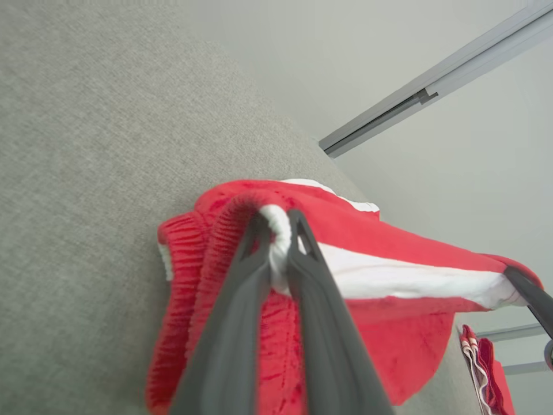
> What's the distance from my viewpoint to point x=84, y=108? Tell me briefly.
Roughly 14.4 centimeters from the viewpoint.
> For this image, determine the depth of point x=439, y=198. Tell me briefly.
73.2 centimeters, roughly.
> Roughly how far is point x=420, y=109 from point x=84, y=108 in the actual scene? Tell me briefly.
It's about 62.3 centimeters.
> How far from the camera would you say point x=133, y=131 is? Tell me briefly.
Around 15.9 centimeters.
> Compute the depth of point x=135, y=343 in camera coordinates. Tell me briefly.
Close to 12.0 centimeters.
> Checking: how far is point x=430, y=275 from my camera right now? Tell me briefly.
Looks like 17.6 centimeters.
